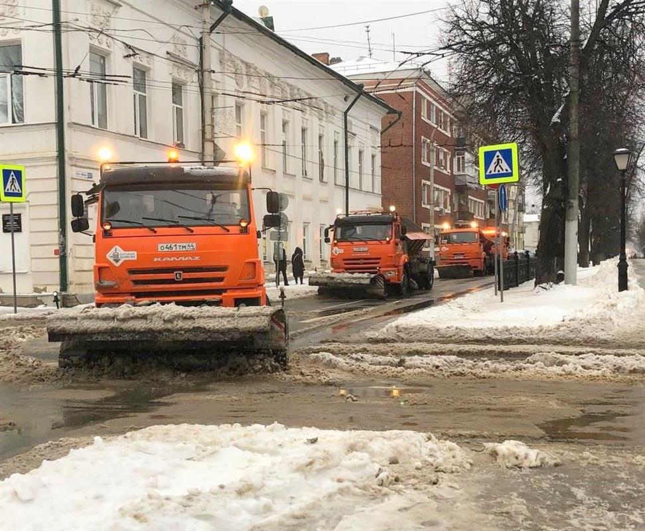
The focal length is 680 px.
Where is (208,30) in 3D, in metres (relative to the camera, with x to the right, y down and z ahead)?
(-3.16, -6.48, 18.84)

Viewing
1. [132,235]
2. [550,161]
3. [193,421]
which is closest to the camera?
[193,421]

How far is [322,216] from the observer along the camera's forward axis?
123 feet

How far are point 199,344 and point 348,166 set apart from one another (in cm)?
3402

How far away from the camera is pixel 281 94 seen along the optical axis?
32219mm

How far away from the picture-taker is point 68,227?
19.2 metres

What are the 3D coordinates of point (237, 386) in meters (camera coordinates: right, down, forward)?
(-0.89, 1.26, 7.10)

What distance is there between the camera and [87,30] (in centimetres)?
1988

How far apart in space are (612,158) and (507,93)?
11.5m

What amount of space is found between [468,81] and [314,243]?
60.8ft

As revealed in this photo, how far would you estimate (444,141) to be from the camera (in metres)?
61.1

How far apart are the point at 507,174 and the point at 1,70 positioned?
1488 cm

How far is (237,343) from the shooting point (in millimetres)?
7477

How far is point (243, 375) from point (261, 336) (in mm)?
615

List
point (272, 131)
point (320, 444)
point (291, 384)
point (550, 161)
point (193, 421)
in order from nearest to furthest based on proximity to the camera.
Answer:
point (320, 444) < point (193, 421) < point (291, 384) < point (550, 161) < point (272, 131)

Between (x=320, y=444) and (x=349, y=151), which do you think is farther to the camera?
(x=349, y=151)

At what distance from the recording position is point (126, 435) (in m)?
4.87

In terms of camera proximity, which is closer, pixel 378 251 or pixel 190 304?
pixel 190 304

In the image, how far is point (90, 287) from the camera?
65.0ft

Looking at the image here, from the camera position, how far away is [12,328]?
1270 centimetres

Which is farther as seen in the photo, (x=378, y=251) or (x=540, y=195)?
(x=540, y=195)

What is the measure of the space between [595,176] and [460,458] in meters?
27.3

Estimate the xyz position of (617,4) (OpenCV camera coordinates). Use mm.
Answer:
(7449, -6578, 17234)
